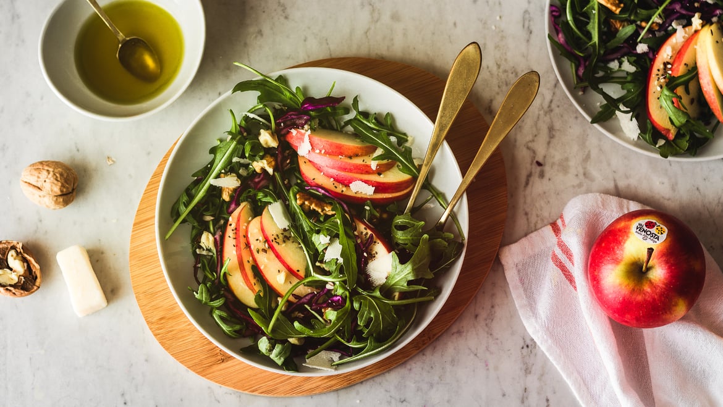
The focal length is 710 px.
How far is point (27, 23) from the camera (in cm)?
54.7
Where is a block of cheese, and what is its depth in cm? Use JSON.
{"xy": [81, 280], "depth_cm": 52.3}
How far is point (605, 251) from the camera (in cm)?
49.1
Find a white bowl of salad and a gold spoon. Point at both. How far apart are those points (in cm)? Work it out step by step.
White bowl of salad: at (309, 223), depth ≈ 48.0 cm
Gold spoon: at (449, 106), depth ≈ 47.4 cm
Gap across the image ≈ 12.1 cm
Depth gap = 48.0 - 47.4 = 0.6 cm
Total distance = sqrt(gap across the image^2 + depth gap^2) = sqrt(12.1^2 + 0.6^2) = 12.1 cm
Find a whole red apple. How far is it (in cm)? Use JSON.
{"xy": [647, 268], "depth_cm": 47.9}
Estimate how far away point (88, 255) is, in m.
0.531
